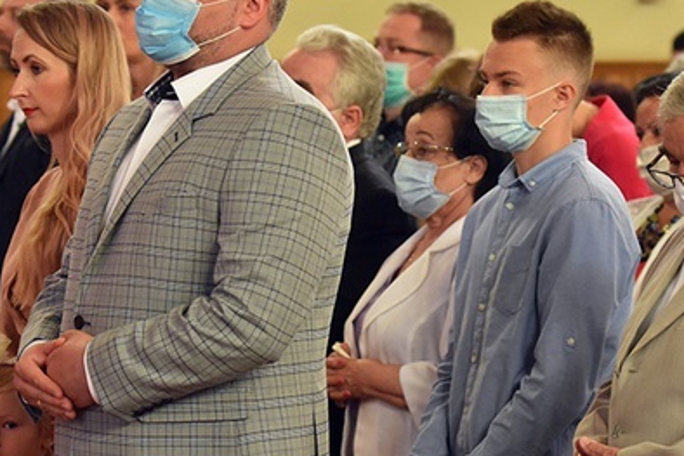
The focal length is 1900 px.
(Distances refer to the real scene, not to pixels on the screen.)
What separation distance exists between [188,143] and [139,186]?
0.10m

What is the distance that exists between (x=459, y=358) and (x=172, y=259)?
1095 millimetres

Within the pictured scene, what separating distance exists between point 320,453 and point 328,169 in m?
0.44

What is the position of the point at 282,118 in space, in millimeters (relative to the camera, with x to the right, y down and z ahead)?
(-91, -167, 2910)

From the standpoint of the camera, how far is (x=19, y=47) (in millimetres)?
3767

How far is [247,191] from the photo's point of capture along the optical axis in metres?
2.86

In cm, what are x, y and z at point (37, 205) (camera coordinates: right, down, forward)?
(-61, -4, 383)

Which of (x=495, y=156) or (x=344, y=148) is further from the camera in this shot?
(x=495, y=156)

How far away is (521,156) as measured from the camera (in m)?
3.85

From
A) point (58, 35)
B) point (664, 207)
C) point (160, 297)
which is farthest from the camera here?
point (664, 207)

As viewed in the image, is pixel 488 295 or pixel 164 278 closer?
pixel 164 278

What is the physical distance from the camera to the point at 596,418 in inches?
129

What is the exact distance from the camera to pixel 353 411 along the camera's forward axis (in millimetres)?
4271

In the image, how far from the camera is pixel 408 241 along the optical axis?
4.36 m

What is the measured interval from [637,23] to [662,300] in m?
7.37

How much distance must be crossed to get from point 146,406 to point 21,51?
1147 mm

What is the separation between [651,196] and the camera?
5042 mm

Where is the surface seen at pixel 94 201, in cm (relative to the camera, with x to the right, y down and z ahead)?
(-39, -4, 305)

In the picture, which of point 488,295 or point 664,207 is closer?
point 488,295

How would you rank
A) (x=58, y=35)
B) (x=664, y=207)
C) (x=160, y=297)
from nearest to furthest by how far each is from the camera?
(x=160, y=297)
(x=58, y=35)
(x=664, y=207)

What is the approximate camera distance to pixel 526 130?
3.79 metres

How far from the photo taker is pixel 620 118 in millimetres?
5326

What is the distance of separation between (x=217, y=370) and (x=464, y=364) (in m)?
1.11
